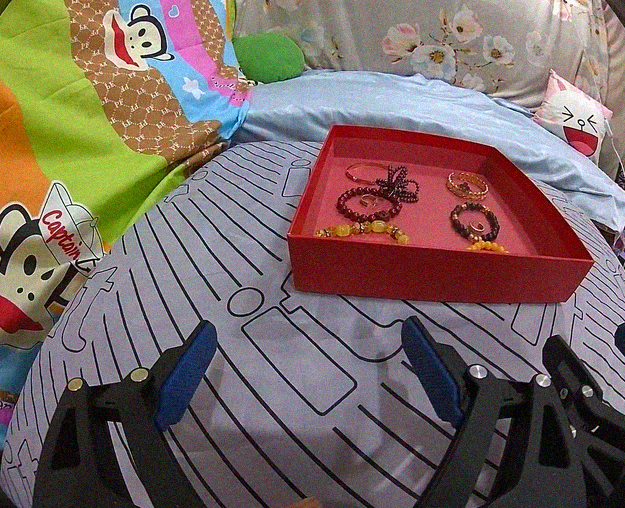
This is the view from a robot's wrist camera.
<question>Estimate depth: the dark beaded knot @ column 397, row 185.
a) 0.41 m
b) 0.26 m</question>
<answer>b)</answer>
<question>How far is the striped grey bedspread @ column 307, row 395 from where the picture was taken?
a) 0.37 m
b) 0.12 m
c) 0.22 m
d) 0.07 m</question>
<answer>b)</answer>
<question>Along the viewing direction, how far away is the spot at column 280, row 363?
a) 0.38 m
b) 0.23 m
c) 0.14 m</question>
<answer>c)</answer>
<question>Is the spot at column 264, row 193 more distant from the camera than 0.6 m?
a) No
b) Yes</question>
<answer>a)</answer>
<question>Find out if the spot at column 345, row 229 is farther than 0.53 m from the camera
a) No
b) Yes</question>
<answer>a)</answer>
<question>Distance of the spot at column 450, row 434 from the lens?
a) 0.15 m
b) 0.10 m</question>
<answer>b)</answer>
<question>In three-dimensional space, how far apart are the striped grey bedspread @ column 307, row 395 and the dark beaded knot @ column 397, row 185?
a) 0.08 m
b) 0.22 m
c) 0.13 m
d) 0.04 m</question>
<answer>b)</answer>
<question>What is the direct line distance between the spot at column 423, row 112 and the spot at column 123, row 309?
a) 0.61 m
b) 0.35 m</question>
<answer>a)</answer>
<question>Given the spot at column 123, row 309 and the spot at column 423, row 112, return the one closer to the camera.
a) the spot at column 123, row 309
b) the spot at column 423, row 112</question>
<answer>a)</answer>
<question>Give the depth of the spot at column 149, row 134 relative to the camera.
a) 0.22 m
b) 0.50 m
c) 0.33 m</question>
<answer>c)</answer>
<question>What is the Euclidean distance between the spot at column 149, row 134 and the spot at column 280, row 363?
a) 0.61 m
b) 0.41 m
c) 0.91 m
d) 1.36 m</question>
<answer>b)</answer>
